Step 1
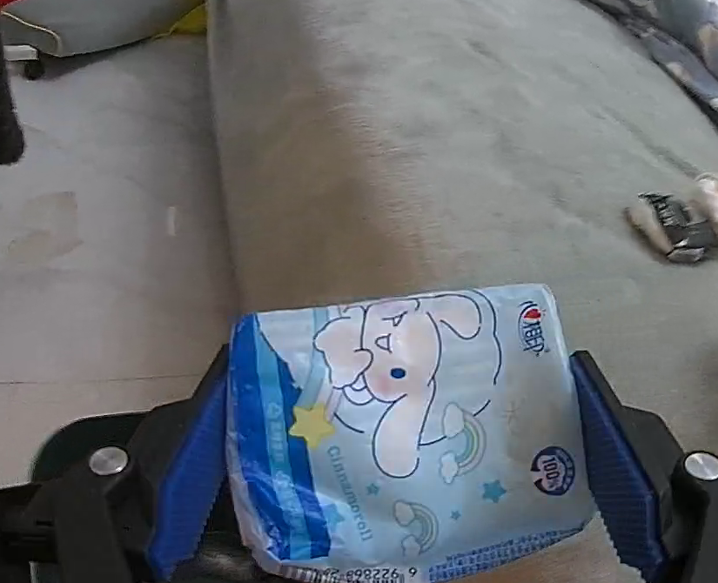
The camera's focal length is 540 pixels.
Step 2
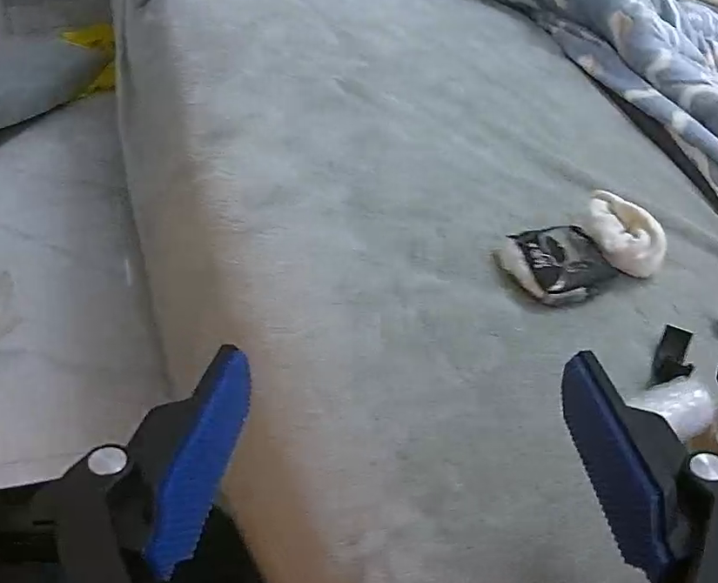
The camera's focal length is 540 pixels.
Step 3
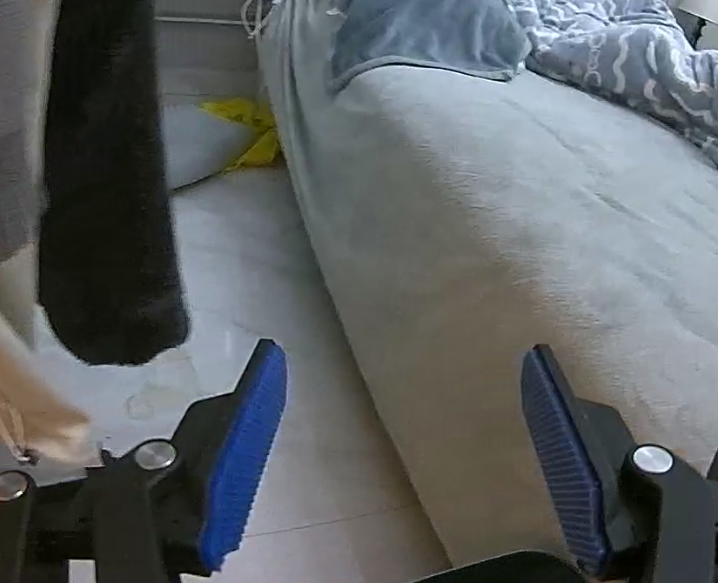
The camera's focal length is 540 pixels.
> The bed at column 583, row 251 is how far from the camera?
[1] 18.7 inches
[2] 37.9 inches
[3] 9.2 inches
[1]
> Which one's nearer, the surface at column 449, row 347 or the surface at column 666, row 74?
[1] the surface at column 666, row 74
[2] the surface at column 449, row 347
[2]
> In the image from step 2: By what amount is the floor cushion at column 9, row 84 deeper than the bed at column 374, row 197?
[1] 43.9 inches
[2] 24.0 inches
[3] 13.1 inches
[2]
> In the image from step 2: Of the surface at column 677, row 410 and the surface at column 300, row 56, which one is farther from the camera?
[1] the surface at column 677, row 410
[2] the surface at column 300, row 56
[2]
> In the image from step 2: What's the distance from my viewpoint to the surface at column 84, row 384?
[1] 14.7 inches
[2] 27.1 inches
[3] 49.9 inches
[2]
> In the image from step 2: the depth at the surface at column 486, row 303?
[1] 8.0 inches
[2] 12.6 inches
[2]
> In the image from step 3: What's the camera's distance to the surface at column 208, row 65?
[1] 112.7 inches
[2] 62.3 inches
[2]
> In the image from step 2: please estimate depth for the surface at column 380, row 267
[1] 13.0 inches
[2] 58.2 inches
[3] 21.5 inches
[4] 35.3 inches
[1]
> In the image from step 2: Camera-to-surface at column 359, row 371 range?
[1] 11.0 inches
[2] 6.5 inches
[1]
